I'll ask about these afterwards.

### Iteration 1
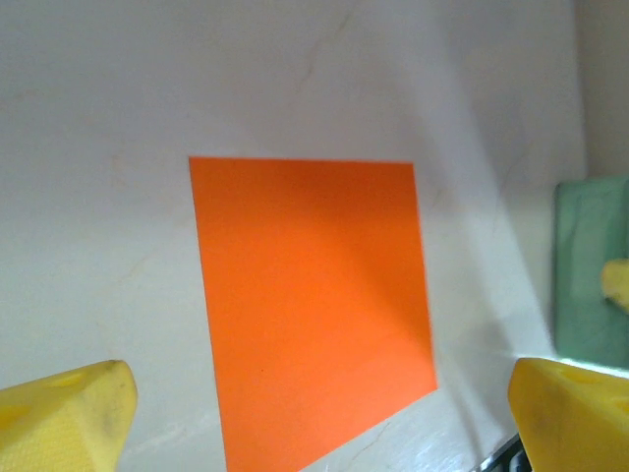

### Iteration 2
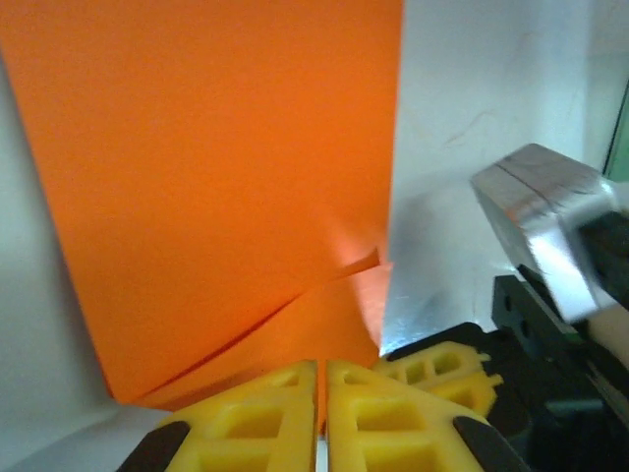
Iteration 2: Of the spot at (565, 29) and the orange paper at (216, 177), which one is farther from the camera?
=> the spot at (565, 29)
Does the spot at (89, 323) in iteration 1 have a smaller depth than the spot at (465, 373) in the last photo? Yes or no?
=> no
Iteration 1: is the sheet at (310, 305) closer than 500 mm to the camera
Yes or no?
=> yes
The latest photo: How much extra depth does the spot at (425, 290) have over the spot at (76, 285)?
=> 103 mm
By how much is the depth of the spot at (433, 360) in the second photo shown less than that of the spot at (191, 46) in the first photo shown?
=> 66 mm
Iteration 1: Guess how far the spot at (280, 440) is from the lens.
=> 234 mm
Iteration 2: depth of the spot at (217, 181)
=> 91 mm
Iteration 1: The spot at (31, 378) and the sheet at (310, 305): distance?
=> 149 mm
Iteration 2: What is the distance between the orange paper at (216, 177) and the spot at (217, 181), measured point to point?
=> 1 mm
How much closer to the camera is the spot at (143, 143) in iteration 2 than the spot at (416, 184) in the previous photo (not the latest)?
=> 254 mm
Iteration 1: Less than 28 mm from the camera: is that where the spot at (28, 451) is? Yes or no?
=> no
